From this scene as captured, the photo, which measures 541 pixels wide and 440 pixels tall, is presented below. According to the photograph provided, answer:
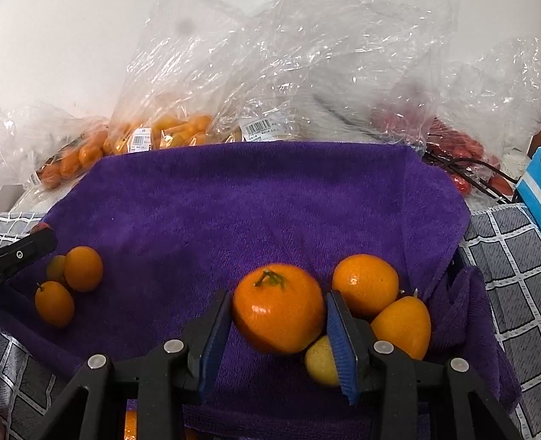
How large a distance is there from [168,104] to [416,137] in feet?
0.909

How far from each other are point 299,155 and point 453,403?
20.2 centimetres

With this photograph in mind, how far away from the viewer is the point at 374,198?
0.198m

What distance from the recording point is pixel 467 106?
0.757 ft

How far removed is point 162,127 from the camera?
0.283 meters

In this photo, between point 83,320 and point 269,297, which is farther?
point 83,320

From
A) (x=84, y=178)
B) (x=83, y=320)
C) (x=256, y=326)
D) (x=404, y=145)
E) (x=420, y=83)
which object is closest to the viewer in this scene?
(x=256, y=326)

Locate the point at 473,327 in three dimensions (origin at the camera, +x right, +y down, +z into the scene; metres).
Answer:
(0.096, 0.050, 0.090)

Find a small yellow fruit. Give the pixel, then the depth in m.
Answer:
(320, 364), 0.102 m

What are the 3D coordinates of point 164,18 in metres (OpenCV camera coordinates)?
(-0.120, -0.228, 0.214)

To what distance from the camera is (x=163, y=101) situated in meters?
0.283

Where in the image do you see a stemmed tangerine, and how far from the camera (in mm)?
[278,317], 96 mm

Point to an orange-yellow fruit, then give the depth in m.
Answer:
(401, 326), 0.100 m

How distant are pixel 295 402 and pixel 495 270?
6.47 inches

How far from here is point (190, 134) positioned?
0.918ft

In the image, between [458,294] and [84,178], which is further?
[84,178]

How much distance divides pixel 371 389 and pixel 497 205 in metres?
0.214

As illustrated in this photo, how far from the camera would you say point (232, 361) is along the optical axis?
0.122m

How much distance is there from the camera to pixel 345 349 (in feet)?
0.252

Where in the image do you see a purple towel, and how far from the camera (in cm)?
(273, 205), 20.9 cm

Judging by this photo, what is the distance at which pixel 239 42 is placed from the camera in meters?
0.247
